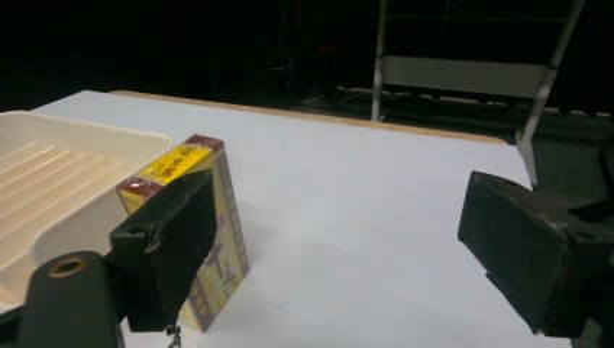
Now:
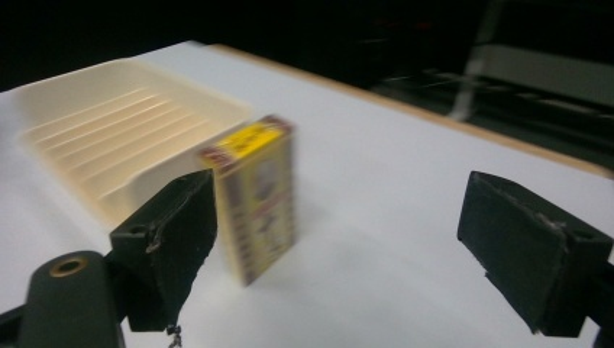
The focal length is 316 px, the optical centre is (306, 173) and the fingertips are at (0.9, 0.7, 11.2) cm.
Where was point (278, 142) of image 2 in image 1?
[209, 161]
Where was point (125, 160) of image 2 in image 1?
[22, 223]
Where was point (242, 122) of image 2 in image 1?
[162, 154]
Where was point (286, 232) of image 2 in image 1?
[237, 259]
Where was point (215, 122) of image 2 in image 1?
[130, 162]
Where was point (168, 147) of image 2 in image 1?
[77, 198]
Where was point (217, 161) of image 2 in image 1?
[145, 191]
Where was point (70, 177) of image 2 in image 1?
out of view
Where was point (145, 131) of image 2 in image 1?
[46, 186]
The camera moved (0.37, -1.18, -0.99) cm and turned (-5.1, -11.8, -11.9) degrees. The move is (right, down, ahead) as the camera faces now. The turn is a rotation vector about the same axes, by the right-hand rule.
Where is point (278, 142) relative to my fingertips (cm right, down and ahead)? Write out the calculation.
In image 1: (209, 161)
Lens distortion: small
Without the rotation = (209, 161) rotated by (5.1, 11.8, 11.9) degrees = (283, 121)
Parallax in y = 121 - 142 = -21 px
Pixels from centre = 121 - 173 = -52 px
Depth = (focal length * move down - pixels from centre * move ahead) / parallax = (316 * (-1.18) - (-52) * (-0.99)) / (-21) = (-372.88 - 51.48) / (-21) = -424.36 / (-21) = 20.2 cm
Right of the camera = (x - centre x) * depth / focal length = (278 - 306) * 20.2 / 316 = -1.8 cm
Down from the camera = (y - centre y) * depth / focal length = (142 - 173) * 20.2 / 316 = -2.0 cm
Offset = (right, down, depth) - fingertips = (-1.8, -2.0, 20.2) - (0.9, 0.7, 11.2) = (-2.7, -2.7, 9.0) cm
Is that point where the fingertips would close? no
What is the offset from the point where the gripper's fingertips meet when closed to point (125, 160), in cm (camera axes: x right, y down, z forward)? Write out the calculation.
In image 1: (22, 223)
Lens distortion: small
Without the rotation = (22, 223) rotated by (5.1, 11.8, 11.9) degrees = (122, 145)
Parallax in y = 145 - 160 = -15 px
Pixels from centre = 145 - 173 = -28 px
Depth = (focal length * move down - pixels from centre * move ahead) / parallax = (316 * (-1.18) - (-28) * (-0.99)) / (-15) = (-372.88 - 27.72) / (-15) = -400.6 / (-15) = 26.7 cm
Right of the camera = (x - centre x) * depth / focal length = (125 - 306) * 26.7 / 316 = -15.3 cm
Down from the camera = (y - centre y) * depth / focal length = (160 - 173) * 26.7 / 316 = -1.1 cm
Offset = (right, down, depth) - fingertips = (-15.3, -1.1, 26.7) - (0.9, 0.7, 11.2) = (-16.2, -1.8, 15.5) cm
Is that point where the fingertips would close? no
